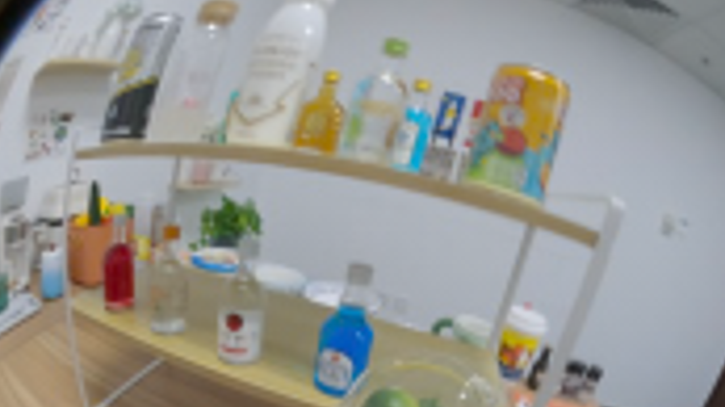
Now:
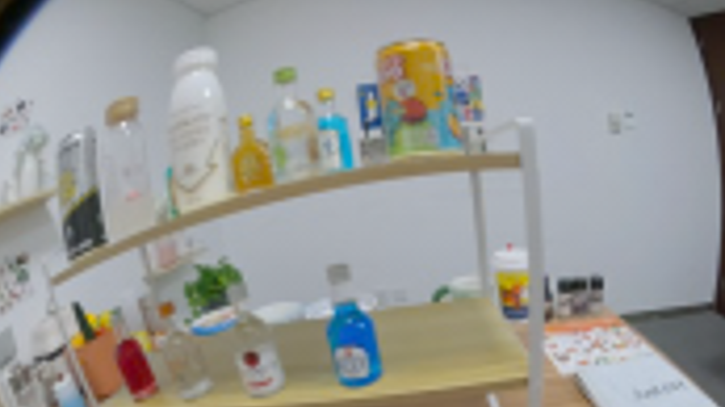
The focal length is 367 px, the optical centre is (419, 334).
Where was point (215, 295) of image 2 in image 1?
[229, 233]
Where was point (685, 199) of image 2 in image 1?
[703, 323]
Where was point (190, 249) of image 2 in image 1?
[224, 178]
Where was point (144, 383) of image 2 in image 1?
[120, 296]
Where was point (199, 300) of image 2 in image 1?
[212, 229]
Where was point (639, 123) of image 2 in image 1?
[690, 236]
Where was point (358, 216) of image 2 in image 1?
[393, 214]
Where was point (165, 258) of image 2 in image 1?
[197, 175]
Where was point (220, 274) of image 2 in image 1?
[241, 214]
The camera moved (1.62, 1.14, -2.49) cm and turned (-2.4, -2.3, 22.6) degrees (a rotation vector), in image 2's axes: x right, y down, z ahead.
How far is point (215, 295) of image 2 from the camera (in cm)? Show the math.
Match in image 1: (229, 233)
Lens distortion: too large to triangulate
Depth: about 138.1 cm
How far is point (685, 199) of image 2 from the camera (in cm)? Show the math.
Match in image 1: (703, 323)
Lens distortion: too large to triangulate
Depth: about 192.5 cm
